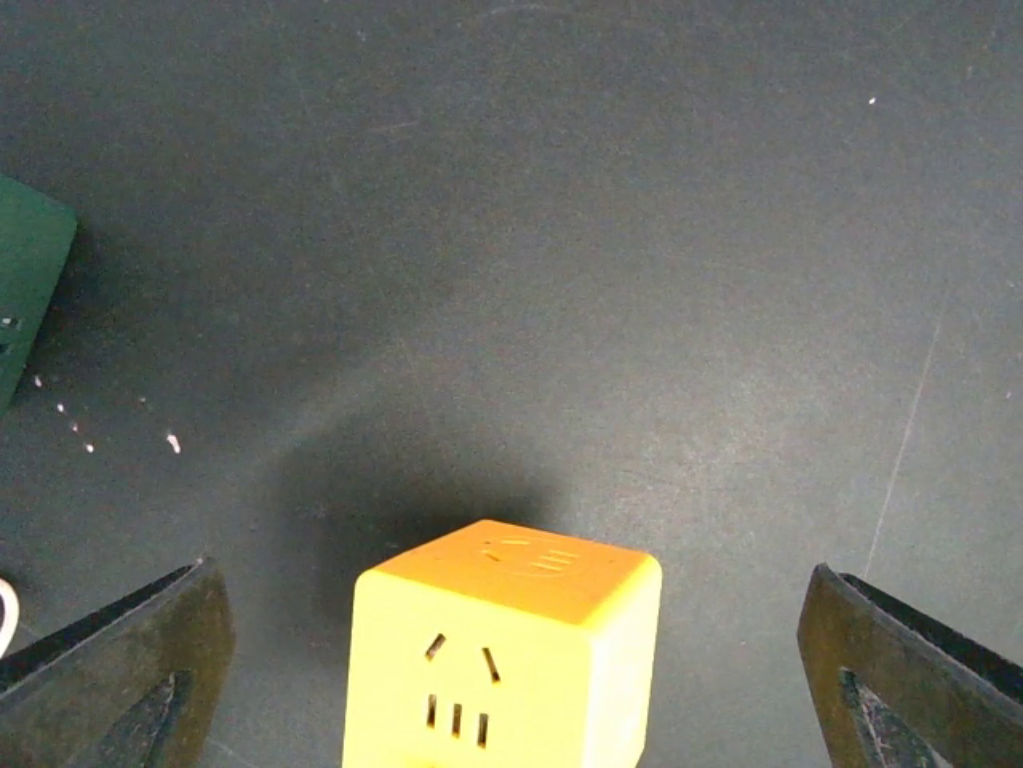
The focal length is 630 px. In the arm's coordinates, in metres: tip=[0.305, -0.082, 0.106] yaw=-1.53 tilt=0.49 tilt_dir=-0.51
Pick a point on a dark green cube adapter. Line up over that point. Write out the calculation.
Dark green cube adapter: pixel (37, 224)
Going straight down, the gripper lands at: (433, 487)
Error right in the image ≈ -0.090 m
Error up in the image ≈ 0.068 m
Image right, in the arm's axes = (cos(yaw), sin(yaw)) = (cos(-1.53), sin(-1.53)) = (0.041, -0.999)
Image up, in the arm's axes = (-sin(yaw), cos(yaw)) = (0.999, 0.041)
Move = error right × image right + error up × image up = -0.090 × (0.041, -0.999) + 0.068 × (0.999, 0.041) = (0.064, 0.093) m
Goal = tip + move = (0.305, -0.082) + (0.064, 0.093) = (0.369, 0.011) m
Length of the move = √(0.064² + 0.093²) = 0.113 m
Already lined up (within 0.02 m)? 0.113 ≥ 0.02, so no
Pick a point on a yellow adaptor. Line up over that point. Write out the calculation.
Yellow adaptor: pixel (502, 639)
Going straight down, the gripper lands at: (433, 487)
Error right in the image ≈ 0.006 m
Error up in the image ≈ -0.019 m
Image right, in the arm's axes = (cos(yaw), sin(yaw)) = (cos(-1.53), sin(-1.53)) = (0.041, -0.999)
Image up, in the arm's axes = (-sin(yaw), cos(yaw)) = (0.999, 0.041)
Move = error right × image right + error up × image up = 0.006 × (0.041, -0.999) + (-0.019) × (0.999, 0.041) = (-0.019, -0.007) m
Goal = tip + move = (0.305, -0.082) + (-0.019, -0.007) = (0.286, -0.089) m
Length of the move = √((-0.019)² + (-0.007)²) = 0.02025 m
Already lined up (within 0.02 m)? 0.02025 ≥ 0.02, so no
